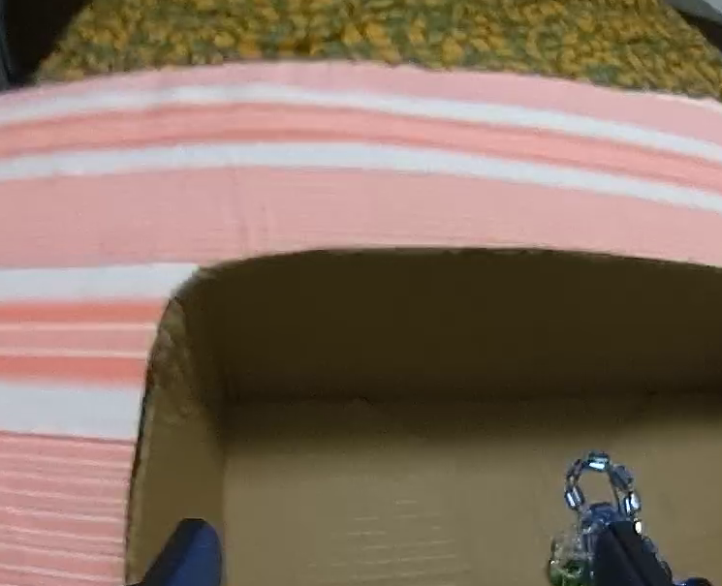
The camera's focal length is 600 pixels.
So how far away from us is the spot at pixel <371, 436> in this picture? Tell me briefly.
Approximately 0.228 m.
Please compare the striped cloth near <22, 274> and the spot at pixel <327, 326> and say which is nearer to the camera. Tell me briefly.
Should be the spot at pixel <327, 326>.
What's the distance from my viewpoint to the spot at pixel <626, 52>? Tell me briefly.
Around 1.286 m.
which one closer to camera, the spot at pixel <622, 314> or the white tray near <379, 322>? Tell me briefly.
I can't tell, because I don't see any white tray.
